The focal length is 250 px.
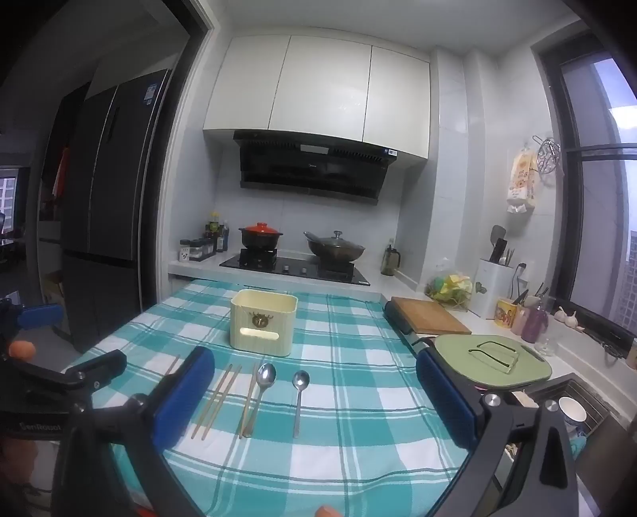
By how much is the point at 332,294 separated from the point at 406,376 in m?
0.578

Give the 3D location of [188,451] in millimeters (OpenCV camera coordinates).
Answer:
(-187, 261, 256)

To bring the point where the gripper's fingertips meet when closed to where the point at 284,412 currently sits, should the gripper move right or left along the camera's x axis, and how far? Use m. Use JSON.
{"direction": "left", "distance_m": 0.055}

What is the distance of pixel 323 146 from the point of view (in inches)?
45.72

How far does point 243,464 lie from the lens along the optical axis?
263 millimetres

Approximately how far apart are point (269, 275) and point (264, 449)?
34.15 inches

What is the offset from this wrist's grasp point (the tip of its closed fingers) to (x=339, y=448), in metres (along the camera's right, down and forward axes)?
(0.040, 0.244, 0.193)

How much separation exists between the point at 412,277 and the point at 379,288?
23.8 centimetres

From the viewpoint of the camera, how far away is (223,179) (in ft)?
4.885

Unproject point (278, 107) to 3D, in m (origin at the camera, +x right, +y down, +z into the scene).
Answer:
(-0.189, -0.877, 1.056)

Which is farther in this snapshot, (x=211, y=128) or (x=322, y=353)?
(x=211, y=128)

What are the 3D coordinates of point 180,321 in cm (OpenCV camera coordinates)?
(-40.2, 13.8, 64.8)

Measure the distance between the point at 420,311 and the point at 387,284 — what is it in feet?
1.447

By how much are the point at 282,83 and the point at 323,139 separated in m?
0.423

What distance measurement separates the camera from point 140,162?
0.863 meters

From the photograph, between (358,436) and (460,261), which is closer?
(358,436)

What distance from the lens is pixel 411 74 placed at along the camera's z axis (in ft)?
3.278

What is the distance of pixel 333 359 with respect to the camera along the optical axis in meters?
0.602

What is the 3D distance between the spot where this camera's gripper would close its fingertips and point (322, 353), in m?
0.523

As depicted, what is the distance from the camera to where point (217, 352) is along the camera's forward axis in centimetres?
54.6

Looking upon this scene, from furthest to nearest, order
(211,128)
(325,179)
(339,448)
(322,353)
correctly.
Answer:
(325,179), (211,128), (322,353), (339,448)

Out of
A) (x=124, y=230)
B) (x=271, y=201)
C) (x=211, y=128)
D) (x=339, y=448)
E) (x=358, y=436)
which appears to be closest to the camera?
(x=339, y=448)

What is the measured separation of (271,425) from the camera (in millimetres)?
358

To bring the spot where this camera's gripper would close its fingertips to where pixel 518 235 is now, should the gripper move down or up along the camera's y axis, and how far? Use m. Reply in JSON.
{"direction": "up", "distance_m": 0.220}

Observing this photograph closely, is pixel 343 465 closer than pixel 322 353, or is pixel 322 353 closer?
pixel 343 465

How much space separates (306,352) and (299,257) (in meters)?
1.032

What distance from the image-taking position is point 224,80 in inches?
39.26
